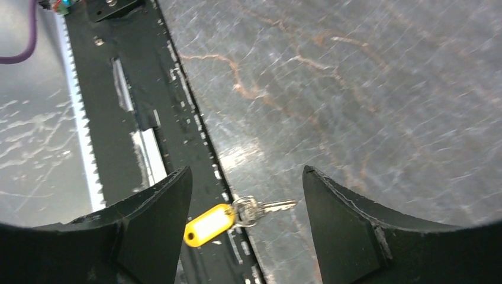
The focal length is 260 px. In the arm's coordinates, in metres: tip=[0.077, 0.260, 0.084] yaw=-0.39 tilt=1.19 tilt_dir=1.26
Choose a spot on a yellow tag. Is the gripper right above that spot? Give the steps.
Yellow tag: pixel (215, 221)
Where the gripper would land: (264, 187)
Offset right in the image: about -0.042 m
Offset up in the image: about -0.028 m
Image right, in the arm's axes = (cos(yaw), sin(yaw)) = (cos(-0.39), sin(-0.39)) = (0.925, -0.380)
Image up, in the arm's axes = (-sin(yaw), cos(yaw)) = (0.380, 0.925)
Move = offset right * image right + offset up * image up = -0.042 * (0.925, -0.380) + (-0.028) * (0.380, 0.925) = (-0.049, -0.010) m
New position = tip + move = (0.077, 0.260) + (-0.049, -0.010) = (0.028, 0.250) m
Length of the move = sqrt((-0.049)^2 + (-0.010)^2) = 0.050 m
Lined up (within 0.02 m)? 0.050 >= 0.02, so no
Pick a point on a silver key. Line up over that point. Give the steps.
Silver key: pixel (250, 209)
Where the gripper would land: (264, 187)
Offset right in the image: about -0.013 m
Offset up in the image: about -0.019 m
Image right, in the arm's axes = (cos(yaw), sin(yaw)) = (cos(-0.39), sin(-0.39)) = (0.925, -0.380)
Image up, in the arm's axes = (-sin(yaw), cos(yaw)) = (0.380, 0.925)
Move = offset right * image right + offset up * image up = -0.013 * (0.925, -0.380) + (-0.019) * (0.380, 0.925) = (-0.019, -0.013) m
New position = tip + move = (0.077, 0.260) + (-0.019, -0.013) = (0.058, 0.247) m
Length of the move = sqrt((-0.019)^2 + (-0.013)^2) = 0.023 m
Lined up already (within 0.02 m)? 0.023 >= 0.02, so no
